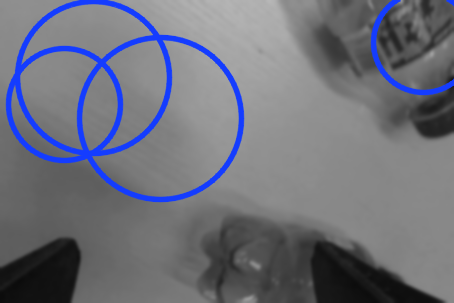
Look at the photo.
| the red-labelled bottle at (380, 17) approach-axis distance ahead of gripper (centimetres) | 12.4 |
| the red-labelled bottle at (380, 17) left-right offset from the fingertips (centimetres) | 9.1 to the right |
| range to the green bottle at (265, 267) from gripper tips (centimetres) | 9.6 |
